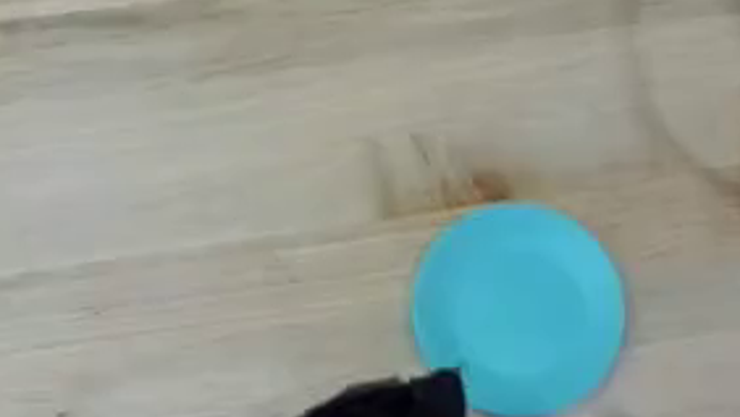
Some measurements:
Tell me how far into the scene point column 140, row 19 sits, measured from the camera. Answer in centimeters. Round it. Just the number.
55
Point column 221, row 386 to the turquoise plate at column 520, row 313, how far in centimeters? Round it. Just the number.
16
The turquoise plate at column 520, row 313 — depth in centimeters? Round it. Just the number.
50
